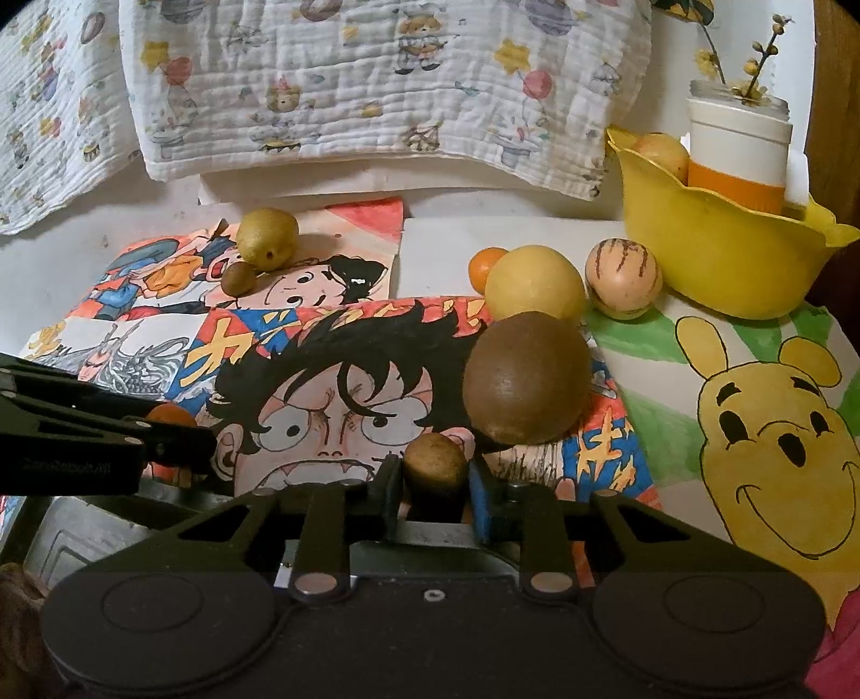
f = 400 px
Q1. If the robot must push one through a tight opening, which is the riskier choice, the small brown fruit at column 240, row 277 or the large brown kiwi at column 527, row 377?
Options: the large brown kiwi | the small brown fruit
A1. the large brown kiwi

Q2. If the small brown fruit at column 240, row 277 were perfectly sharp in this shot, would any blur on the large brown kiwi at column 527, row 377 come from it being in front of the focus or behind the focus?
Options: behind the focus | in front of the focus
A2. in front of the focus

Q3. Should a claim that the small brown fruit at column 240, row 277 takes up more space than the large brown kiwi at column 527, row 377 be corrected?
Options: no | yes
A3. yes

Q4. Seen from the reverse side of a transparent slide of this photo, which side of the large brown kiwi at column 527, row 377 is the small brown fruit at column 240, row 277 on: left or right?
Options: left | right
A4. right

